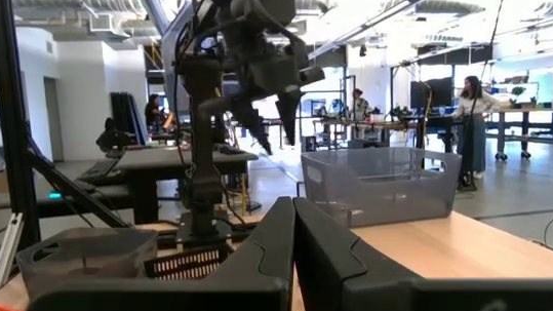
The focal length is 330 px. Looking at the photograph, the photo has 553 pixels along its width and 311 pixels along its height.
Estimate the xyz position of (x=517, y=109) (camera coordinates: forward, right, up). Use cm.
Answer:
(483.4, 343.5, 66.2)

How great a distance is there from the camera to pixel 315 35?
17.317 feet

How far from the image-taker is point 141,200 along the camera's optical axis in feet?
3.41

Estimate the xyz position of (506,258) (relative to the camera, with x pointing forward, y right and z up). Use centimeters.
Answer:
(34.9, 23.5, -10.5)

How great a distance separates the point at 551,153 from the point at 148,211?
6606 millimetres

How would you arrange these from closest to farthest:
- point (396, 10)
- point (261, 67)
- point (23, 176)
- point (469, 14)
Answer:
point (261, 67) → point (23, 176) → point (396, 10) → point (469, 14)

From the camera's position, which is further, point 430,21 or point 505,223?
point 430,21

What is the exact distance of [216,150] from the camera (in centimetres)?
125.6

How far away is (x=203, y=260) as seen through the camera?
23.84 inches

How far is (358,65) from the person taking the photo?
17.783ft

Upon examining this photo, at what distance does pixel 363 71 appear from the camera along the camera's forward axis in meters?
5.43

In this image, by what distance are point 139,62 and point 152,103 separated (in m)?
0.96

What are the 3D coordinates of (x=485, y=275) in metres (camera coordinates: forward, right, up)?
(0.316, 0.195, -0.112)

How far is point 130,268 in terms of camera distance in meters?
0.54

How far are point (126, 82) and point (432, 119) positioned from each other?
4477mm

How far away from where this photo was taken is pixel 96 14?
168.93 inches

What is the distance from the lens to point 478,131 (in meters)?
4.23

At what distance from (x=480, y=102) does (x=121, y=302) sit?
496.0 centimetres

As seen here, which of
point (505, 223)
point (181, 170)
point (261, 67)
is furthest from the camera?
point (505, 223)

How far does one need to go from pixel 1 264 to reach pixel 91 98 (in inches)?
201.23

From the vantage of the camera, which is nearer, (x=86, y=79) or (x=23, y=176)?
(x=23, y=176)

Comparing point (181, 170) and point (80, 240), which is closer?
point (80, 240)

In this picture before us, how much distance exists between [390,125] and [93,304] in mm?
4331
